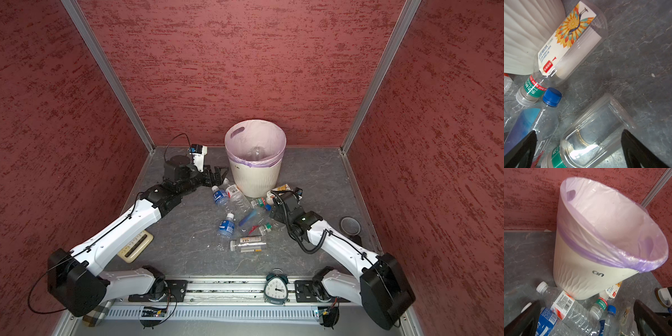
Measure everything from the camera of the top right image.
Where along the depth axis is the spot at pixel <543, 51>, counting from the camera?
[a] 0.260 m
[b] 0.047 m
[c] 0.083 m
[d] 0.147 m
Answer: [d]
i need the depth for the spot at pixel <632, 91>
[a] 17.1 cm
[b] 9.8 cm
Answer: [a]
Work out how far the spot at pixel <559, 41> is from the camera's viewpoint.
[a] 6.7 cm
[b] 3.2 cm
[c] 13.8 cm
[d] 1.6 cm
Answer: [c]
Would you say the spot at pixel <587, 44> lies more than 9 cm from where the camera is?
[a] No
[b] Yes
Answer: [b]
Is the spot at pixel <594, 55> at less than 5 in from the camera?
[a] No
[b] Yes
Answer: [a]
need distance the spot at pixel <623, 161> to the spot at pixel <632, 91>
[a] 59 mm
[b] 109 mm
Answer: [b]
